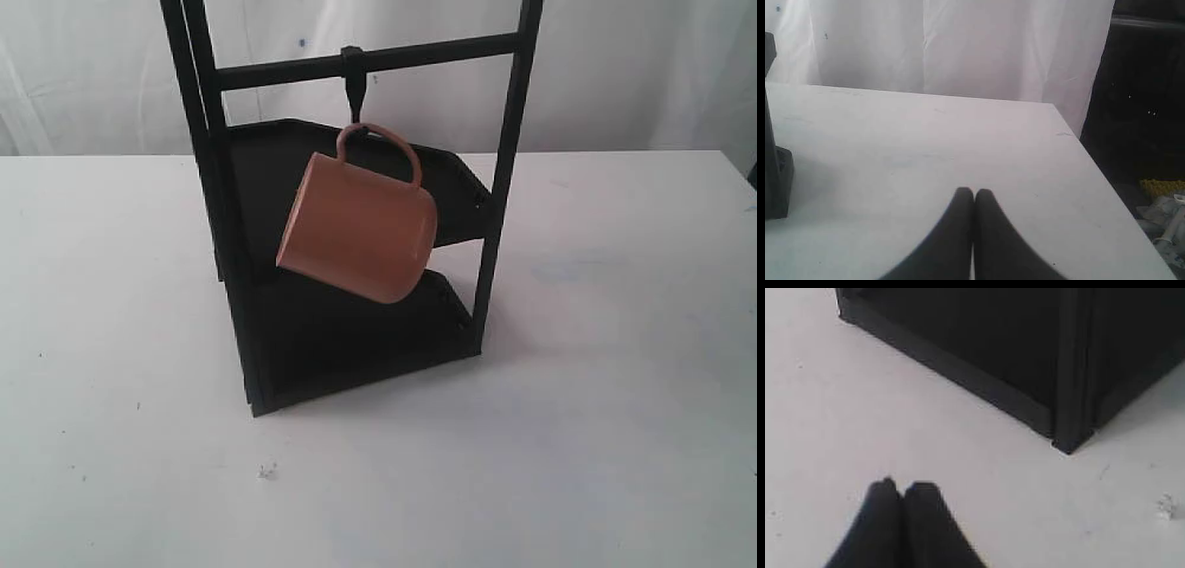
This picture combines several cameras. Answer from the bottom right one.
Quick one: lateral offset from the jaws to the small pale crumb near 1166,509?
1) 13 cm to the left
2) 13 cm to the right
2
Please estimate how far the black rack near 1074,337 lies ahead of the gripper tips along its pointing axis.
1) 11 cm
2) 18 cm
2
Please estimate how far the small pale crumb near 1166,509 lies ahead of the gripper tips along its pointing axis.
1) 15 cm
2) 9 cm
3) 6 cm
1
